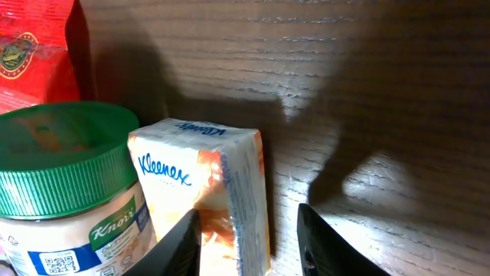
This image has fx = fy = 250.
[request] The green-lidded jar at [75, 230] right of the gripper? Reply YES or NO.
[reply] NO.
